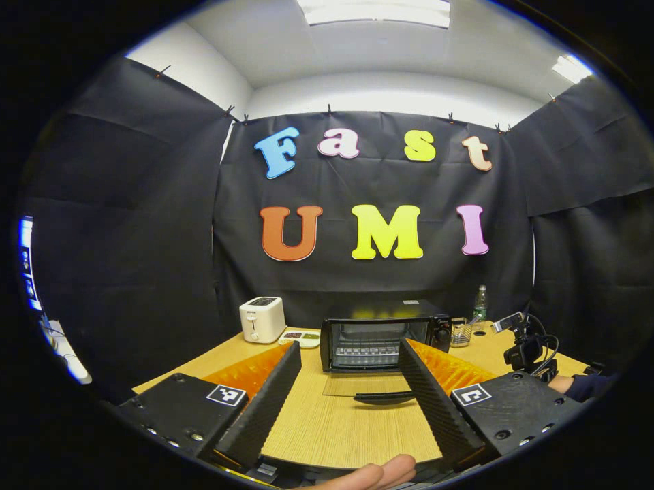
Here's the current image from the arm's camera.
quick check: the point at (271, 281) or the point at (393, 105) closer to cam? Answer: the point at (271, 281)
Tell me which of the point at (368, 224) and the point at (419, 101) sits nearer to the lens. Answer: the point at (368, 224)
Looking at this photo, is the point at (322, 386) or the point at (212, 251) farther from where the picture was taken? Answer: the point at (212, 251)
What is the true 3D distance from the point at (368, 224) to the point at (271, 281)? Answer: approximately 0.531 m
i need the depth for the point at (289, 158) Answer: approximately 1.055 m
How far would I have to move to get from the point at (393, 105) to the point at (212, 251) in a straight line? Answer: approximately 1.502 m
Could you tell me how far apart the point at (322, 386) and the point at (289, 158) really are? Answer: approximately 1.117 m
